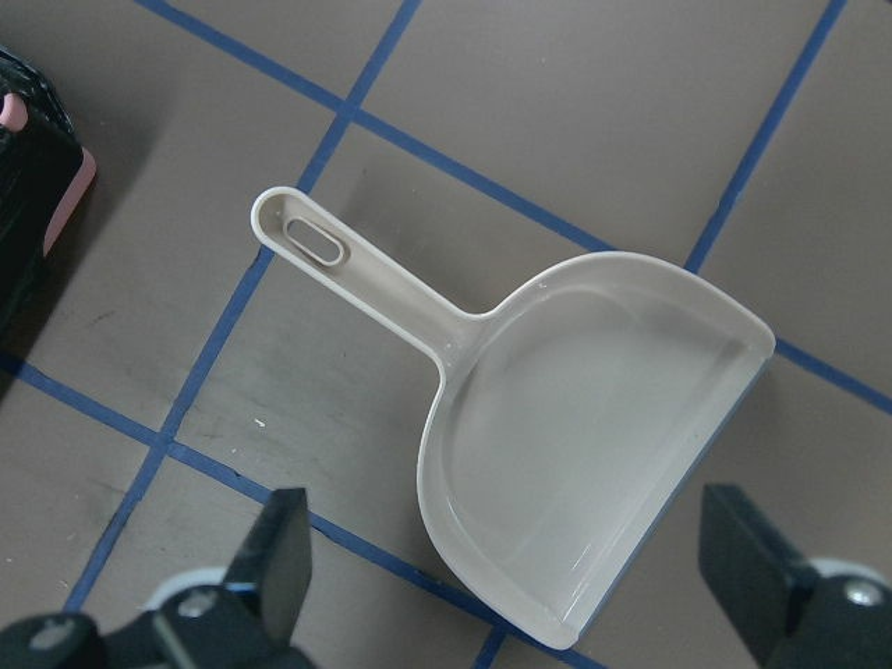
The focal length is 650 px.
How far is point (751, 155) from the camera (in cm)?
41.5
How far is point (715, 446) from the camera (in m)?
0.412
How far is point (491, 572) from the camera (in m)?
0.407
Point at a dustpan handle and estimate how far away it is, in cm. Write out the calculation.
Location: (360, 272)
Endpoints: (257, 200), (461, 343)
Size in pixels = sqrt((461 - 257)**2 + (343 - 200)**2) = 249 px
Real size ~ 13.0 cm
Distance = focal length * real size / size in pixels = 650 * 13.0 / 249 = 33.9 cm
